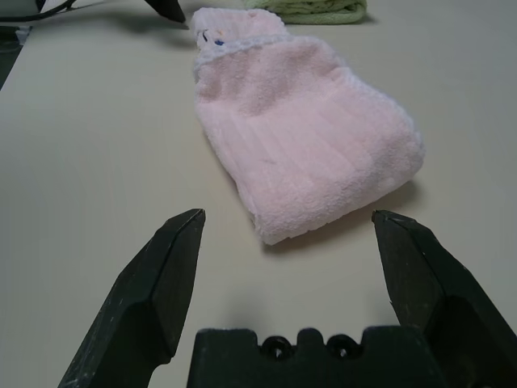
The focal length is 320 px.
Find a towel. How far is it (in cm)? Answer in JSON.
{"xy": [313, 145], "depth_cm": 21.0}
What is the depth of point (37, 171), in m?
0.230
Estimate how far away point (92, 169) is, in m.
0.234
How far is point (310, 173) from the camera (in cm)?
19.6
